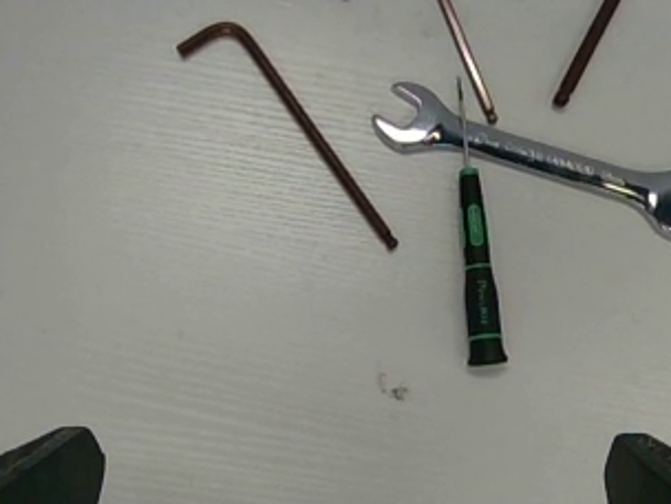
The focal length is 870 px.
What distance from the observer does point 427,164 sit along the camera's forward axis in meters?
0.44

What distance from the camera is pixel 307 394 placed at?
1.357ft

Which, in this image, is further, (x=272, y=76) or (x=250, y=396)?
(x=272, y=76)

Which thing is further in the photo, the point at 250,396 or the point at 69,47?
the point at 69,47

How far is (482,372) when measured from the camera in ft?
1.37

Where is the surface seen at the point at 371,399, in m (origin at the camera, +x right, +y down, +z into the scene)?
(0.018, 0.071, 0.414)

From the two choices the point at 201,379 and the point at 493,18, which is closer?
the point at 201,379

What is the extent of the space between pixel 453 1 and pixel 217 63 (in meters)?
0.12

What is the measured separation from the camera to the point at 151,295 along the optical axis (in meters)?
0.42

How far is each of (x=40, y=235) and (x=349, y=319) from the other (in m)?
0.15

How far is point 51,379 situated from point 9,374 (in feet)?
0.06

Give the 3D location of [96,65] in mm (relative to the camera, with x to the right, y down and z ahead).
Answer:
(-118, -91, 444)

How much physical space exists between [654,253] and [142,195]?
0.26 m

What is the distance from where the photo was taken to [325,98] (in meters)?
0.45

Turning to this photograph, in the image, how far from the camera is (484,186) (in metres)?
0.44

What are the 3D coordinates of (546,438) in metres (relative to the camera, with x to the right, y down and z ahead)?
(0.104, 0.091, 0.413)

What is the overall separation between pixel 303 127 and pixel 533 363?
0.16 meters

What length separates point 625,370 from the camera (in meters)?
0.42

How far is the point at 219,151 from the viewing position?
437mm

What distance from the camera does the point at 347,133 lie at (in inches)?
17.37

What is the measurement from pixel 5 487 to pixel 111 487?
0.30 metres
